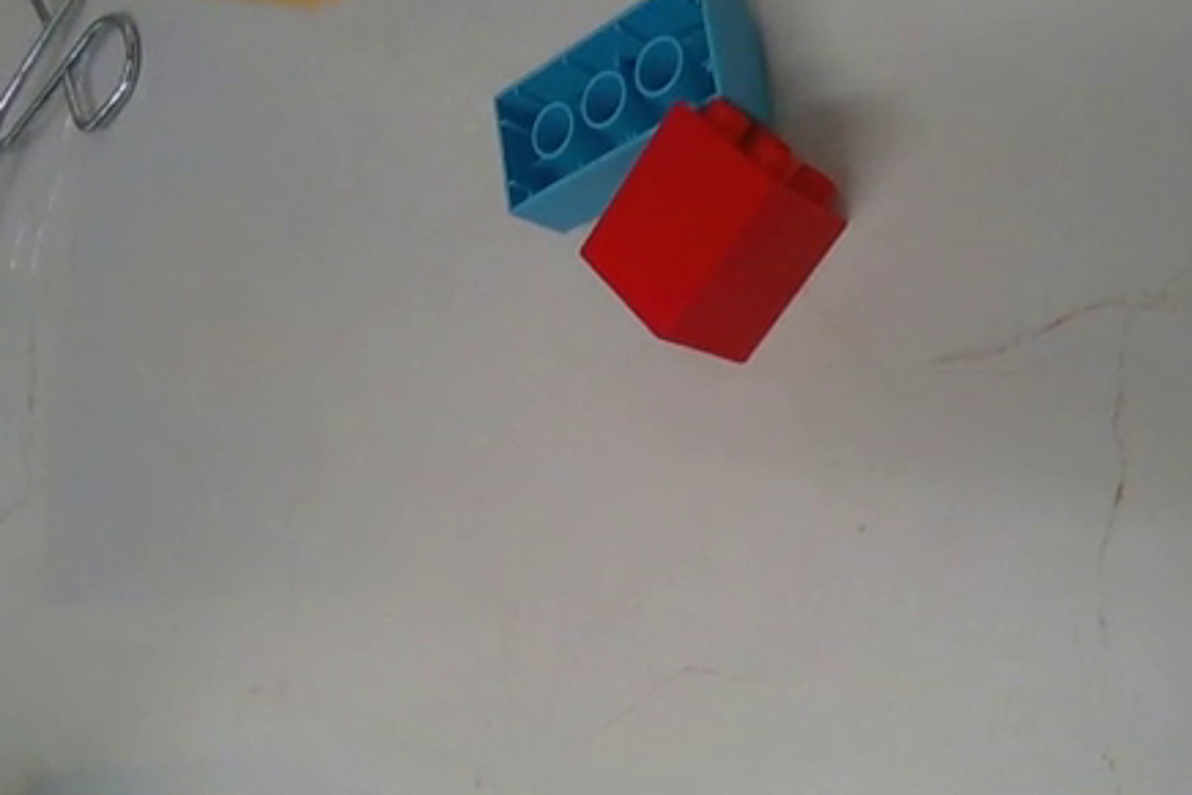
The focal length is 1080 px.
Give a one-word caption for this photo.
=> Blocks
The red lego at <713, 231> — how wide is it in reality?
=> 4.2 cm
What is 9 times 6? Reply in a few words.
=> It is 54.
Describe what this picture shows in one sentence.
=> A red toy brick rests against an upturned blue one on a pale surface with faint veins, with part of a bent metal wire object in the top left corner.
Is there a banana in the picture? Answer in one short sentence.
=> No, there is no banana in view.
